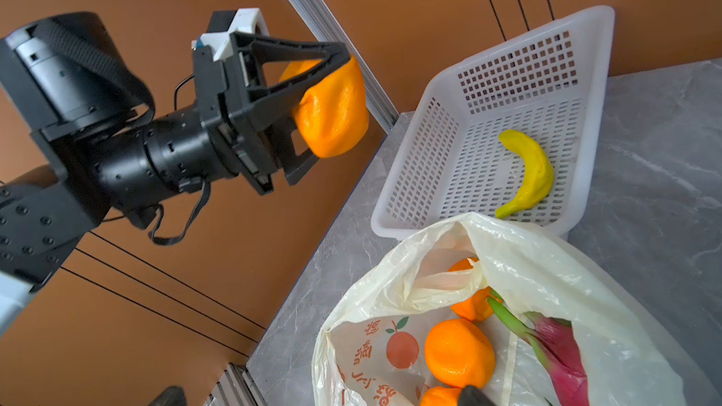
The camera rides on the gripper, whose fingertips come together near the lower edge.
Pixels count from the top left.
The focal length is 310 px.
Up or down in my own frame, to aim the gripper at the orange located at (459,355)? Down
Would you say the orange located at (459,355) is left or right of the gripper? Right
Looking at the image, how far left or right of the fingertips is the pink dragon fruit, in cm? 21.2 cm to the right
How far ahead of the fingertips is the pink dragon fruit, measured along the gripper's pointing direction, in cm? 15.1 cm
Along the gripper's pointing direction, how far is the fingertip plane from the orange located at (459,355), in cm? 19.0 cm
